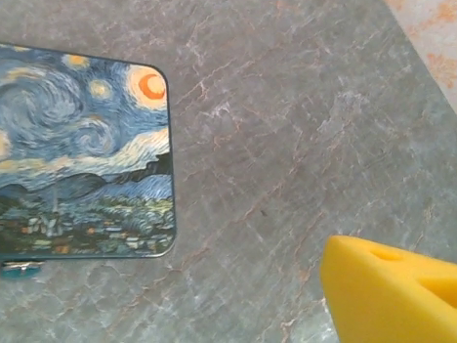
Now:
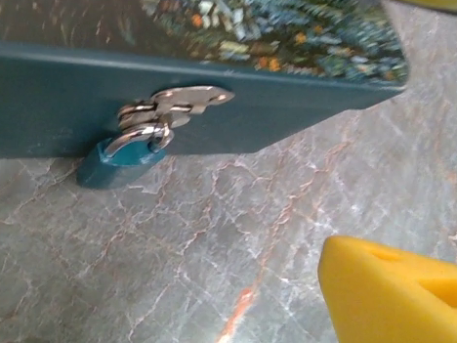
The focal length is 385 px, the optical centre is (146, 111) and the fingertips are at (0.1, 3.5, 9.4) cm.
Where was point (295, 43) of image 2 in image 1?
[86, 234]
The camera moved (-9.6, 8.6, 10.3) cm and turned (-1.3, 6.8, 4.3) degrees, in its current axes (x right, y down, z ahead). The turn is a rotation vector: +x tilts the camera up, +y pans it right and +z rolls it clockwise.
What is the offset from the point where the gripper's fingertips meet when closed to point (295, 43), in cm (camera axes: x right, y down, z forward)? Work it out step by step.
In image 1: (86, 234)
Lens distortion: small
With the camera's turn undone = (86, 234) rotated by (1.3, -6.8, -4.3) degrees = (48, 233)
Disparity in x = 48 - 295 = -247 px
Pixels from centre = 48 - 146 = -98 px
Depth = (focal length * move right - pixels from centre * move ahead) / disparity = (385 * (-9.6) - (-98) * 10.3) / (-247) = (-3696 - (-1009.4)) / (-247) = -2686.6 / (-247) = 10.9 cm
Right of the camera = (x - centre x) * depth / focal length = (295 - 146) * 10.9 / 385 = 4.2 cm
Down from the camera = (y - centre y) * depth / focal length = (43 - 111) * 10.9 / 385 = -1.9 cm
Offset = (right, down, depth) - fingertips = (4.2, -1.9, 10.9) - (0.1, 3.5, 9.4) = (4.1, -5.4, 1.5) cm
If I closed now, would that point be between the fingertips? no
